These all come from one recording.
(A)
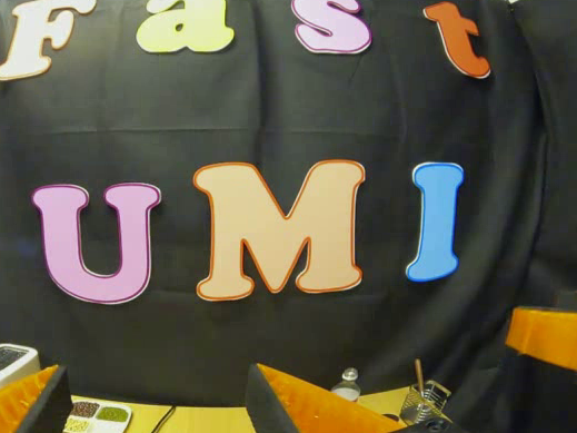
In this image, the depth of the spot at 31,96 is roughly 61.0 centimeters.
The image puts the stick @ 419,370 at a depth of 66.2 centimeters.
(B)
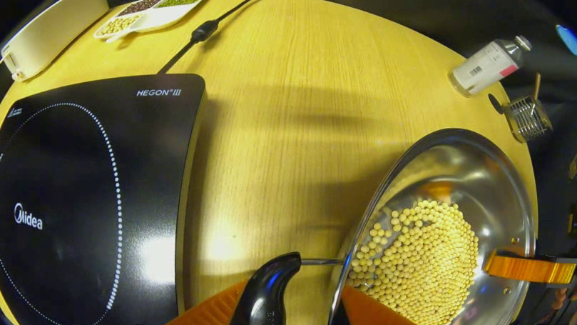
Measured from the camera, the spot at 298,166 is 17.5 centimeters away.
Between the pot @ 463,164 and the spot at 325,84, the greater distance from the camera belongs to the spot at 325,84.
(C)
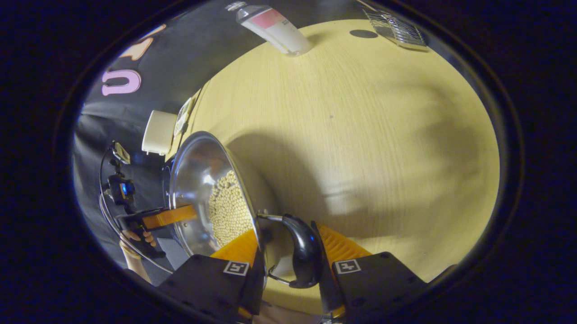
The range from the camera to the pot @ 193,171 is 23.5 centimeters.
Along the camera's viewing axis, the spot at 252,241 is 9.8 centimeters out.
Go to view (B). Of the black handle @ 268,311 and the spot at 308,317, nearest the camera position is the black handle @ 268,311.
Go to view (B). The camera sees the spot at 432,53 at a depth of 29.1 centimeters.
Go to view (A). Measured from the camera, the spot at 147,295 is 65.4 centimeters away.
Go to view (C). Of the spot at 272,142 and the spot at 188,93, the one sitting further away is the spot at 188,93.
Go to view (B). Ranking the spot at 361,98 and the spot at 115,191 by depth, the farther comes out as the spot at 361,98.
